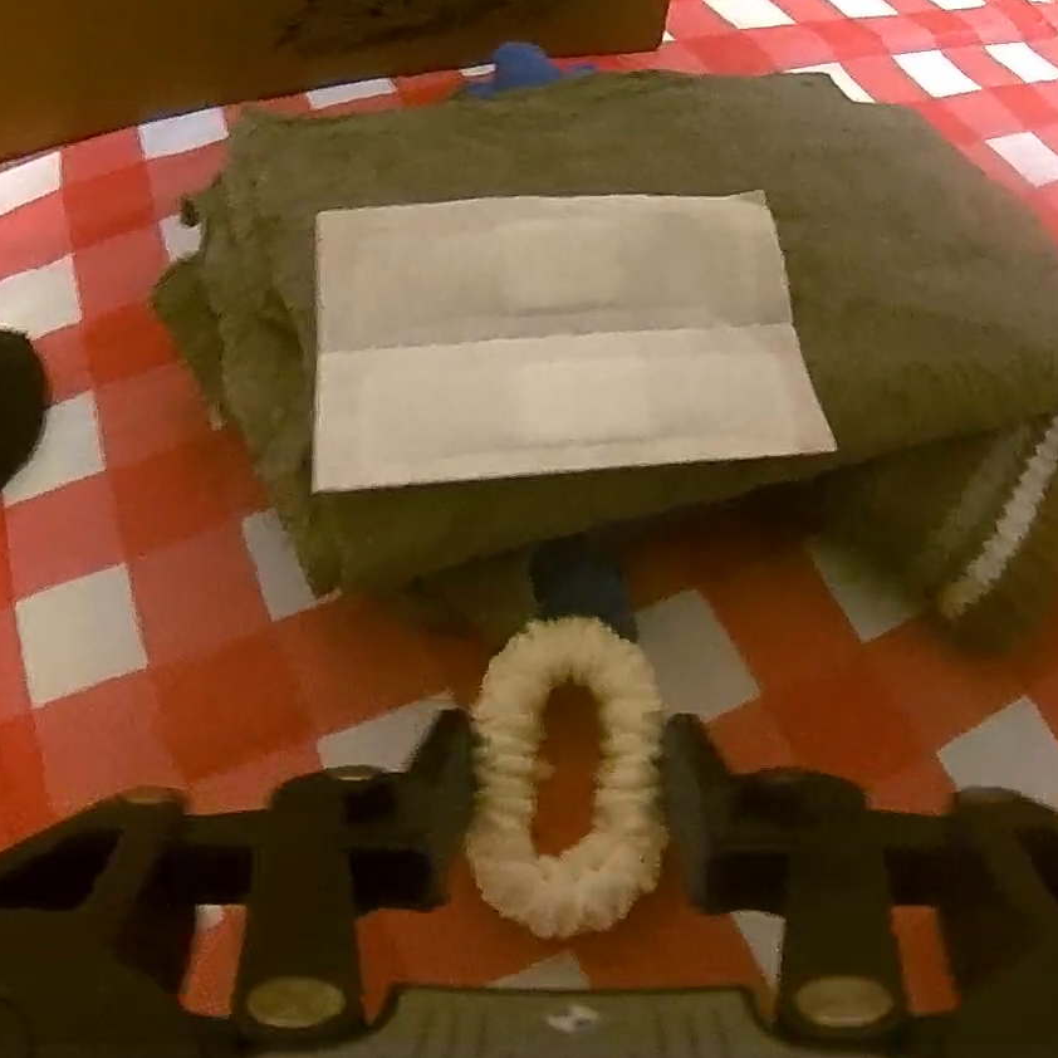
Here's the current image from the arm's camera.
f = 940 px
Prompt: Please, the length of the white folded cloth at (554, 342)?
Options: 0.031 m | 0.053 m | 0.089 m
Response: 0.089 m

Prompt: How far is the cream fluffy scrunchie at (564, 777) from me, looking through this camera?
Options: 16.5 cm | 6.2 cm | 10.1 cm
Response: 16.5 cm

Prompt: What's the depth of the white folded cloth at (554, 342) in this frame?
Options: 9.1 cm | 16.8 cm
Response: 16.8 cm

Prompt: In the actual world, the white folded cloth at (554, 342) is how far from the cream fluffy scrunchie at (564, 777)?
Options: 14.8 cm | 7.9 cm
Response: 7.9 cm

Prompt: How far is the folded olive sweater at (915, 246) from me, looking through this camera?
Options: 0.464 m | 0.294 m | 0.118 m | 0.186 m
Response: 0.186 m

